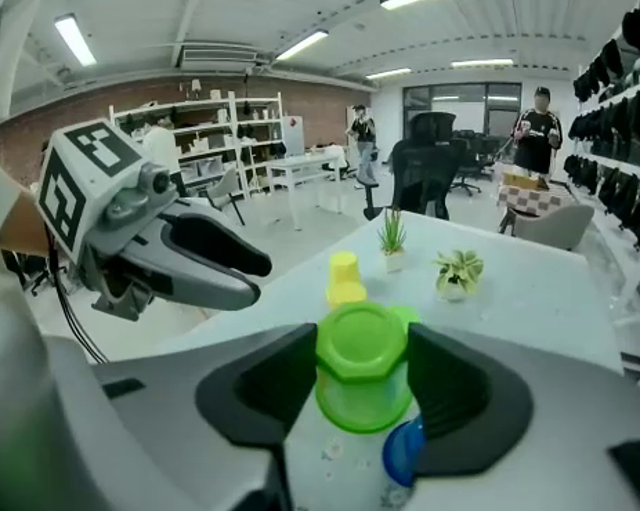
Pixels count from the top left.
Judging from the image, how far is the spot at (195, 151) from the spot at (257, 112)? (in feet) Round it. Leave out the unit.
5

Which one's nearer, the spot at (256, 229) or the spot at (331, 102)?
spot at (256, 229)

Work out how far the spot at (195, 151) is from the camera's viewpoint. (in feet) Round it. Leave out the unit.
10

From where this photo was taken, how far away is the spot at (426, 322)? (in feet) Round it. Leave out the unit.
1

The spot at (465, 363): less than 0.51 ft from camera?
yep

